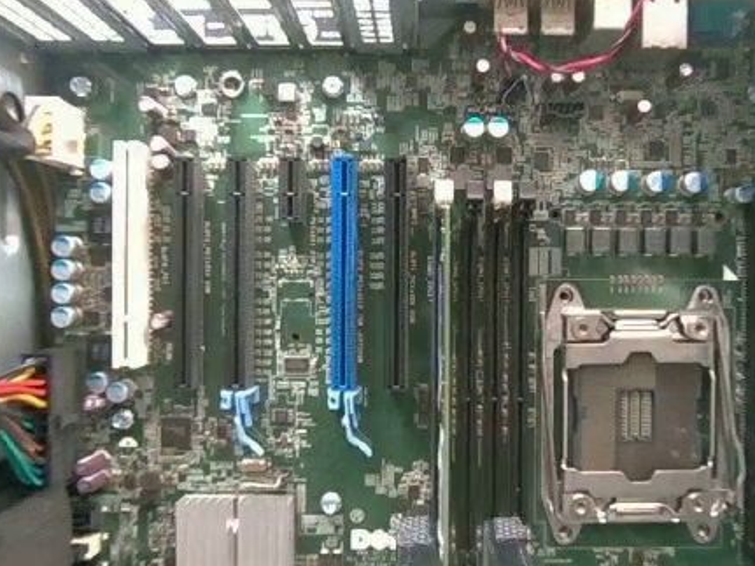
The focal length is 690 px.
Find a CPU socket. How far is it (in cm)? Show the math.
Position in the image: (640, 431)
Edges: (642, 311), (642, 523)
Size in pixels = 523 − 311 = 212 px
Real size ≈ 8.4 cm
Distance = focal length × real size ÷ size in pixels = 690 × 8.4 ÷ 212 = 27.3 cm
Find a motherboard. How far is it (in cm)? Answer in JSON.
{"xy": [452, 290], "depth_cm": 27.3}
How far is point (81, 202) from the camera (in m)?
0.272
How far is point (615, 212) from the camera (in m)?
0.275
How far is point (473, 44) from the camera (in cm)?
27.5
